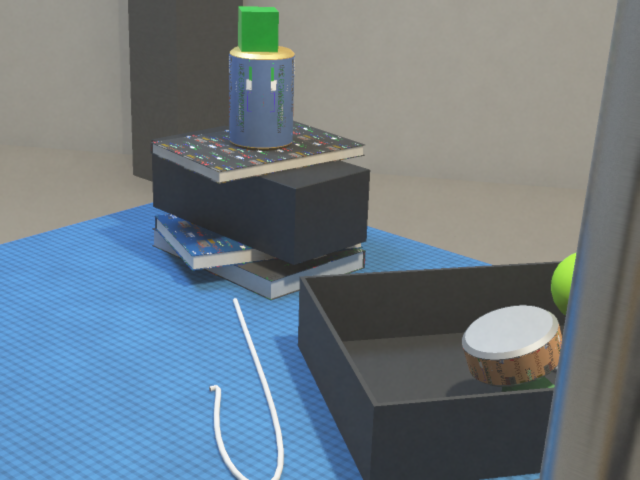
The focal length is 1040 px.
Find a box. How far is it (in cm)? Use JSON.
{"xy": [271, 205], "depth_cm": 113.8}
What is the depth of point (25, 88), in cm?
418.8
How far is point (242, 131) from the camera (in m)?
1.182
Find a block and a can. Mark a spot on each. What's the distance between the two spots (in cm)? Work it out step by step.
Block: at (258, 29), depth ≈ 115.6 cm
Can: at (261, 99), depth ≈ 116.4 cm
Gap across the image ≈ 7.7 cm
Depth gap = 116.4 - 115.6 = 0.8 cm
Total distance = √(gap across the image² + depth gap²) = √(7.7² + 0.8²) = 7.7 cm
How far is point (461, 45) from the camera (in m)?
3.857
